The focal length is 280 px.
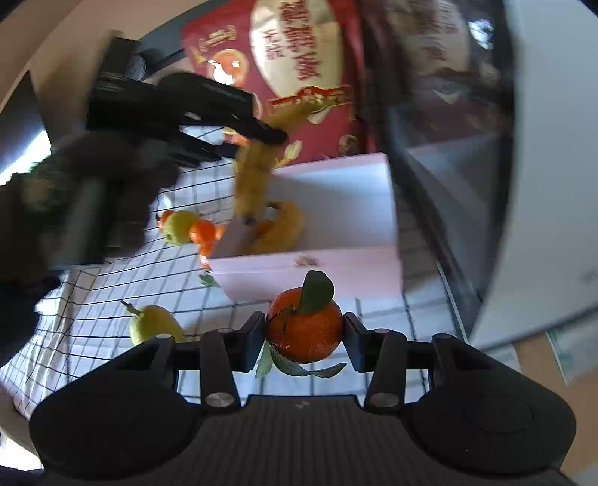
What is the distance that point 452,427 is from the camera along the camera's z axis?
43 millimetres

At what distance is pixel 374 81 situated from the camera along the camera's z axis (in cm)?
34.8

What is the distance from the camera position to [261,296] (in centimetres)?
30.1

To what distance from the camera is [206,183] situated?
0.519 metres

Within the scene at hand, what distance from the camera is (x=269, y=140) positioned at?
223mm

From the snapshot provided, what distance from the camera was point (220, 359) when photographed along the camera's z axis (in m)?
0.071

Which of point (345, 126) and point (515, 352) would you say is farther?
point (345, 126)

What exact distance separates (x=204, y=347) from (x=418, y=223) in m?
0.312

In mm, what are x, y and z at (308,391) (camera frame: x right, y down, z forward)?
(5, 123, 218)

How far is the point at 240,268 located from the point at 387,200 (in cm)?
23.1

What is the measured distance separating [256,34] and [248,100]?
21.7 centimetres

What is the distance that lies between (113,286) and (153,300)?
5.85 inches

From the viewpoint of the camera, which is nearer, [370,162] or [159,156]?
[159,156]

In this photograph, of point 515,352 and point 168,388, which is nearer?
point 168,388

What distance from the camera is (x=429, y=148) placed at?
9.06 inches

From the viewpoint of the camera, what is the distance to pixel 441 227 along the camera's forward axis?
238 millimetres

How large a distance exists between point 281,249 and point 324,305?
22.7 centimetres

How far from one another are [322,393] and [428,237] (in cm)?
19.3

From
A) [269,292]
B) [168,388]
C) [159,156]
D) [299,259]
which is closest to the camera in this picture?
[168,388]

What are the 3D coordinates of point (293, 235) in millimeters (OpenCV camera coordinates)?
(-12, -18, 350)

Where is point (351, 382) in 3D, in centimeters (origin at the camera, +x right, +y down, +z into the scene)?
(4.1, 11.3, 21.4)

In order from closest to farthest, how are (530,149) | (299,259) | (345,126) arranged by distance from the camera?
(530,149) < (299,259) < (345,126)

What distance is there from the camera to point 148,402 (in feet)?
0.162
